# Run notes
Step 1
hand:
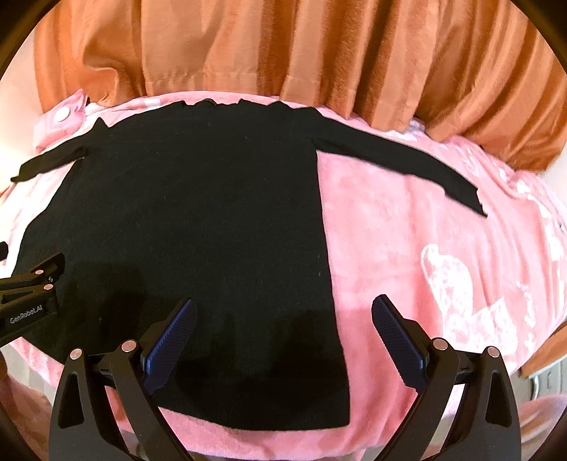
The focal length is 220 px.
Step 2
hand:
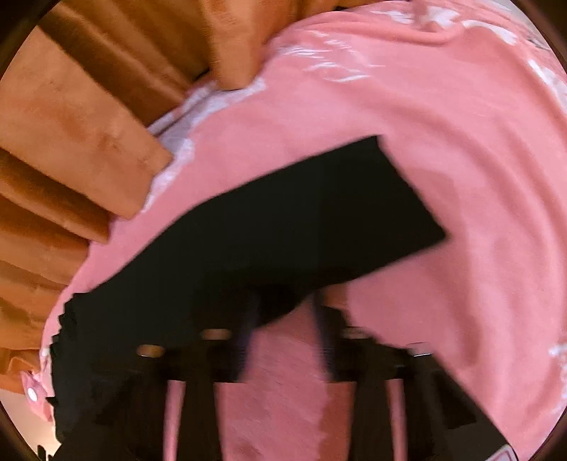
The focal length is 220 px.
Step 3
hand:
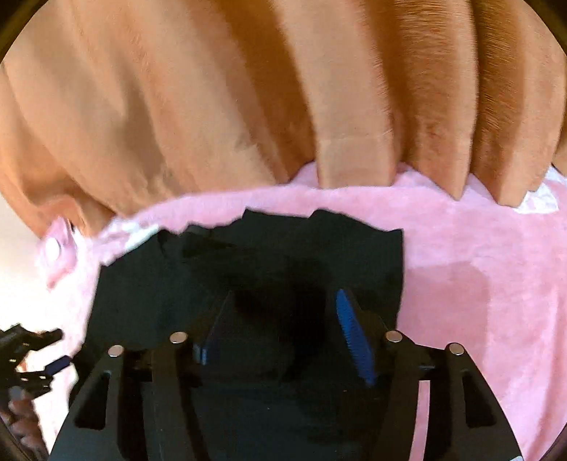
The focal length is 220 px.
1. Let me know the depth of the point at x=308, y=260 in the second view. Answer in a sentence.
The camera is separated from the point at x=308, y=260 in the second view by 130 mm.
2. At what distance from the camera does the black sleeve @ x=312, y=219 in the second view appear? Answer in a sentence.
The distance between the camera and the black sleeve @ x=312, y=219 in the second view comes out to 139 mm.
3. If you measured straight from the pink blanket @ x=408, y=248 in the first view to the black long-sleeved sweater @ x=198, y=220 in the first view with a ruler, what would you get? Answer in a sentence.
Measured point to point, the pink blanket @ x=408, y=248 in the first view and the black long-sleeved sweater @ x=198, y=220 in the first view are 224 mm apart.
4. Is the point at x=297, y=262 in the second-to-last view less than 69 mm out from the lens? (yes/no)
No.
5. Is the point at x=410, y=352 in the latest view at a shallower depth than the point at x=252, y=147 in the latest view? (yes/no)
Yes.
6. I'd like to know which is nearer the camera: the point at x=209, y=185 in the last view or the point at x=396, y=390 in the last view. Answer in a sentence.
From the camera's viewpoint, the closer of the point at x=209, y=185 in the last view and the point at x=396, y=390 in the last view is the point at x=396, y=390 in the last view.
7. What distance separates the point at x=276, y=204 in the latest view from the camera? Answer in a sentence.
The camera is separated from the point at x=276, y=204 in the latest view by 281 mm.
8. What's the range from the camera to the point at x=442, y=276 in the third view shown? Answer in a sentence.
The point at x=442, y=276 in the third view shown has a depth from the camera of 173 mm.
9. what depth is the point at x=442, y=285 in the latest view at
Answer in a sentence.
Looking through the camera, the point at x=442, y=285 in the latest view is about 168 mm away.
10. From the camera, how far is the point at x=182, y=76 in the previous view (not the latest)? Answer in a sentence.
The camera is separated from the point at x=182, y=76 in the previous view (not the latest) by 252 mm.
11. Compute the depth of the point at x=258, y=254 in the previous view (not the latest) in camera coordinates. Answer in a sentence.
Measured from the camera, the point at x=258, y=254 in the previous view (not the latest) is 142 mm away.
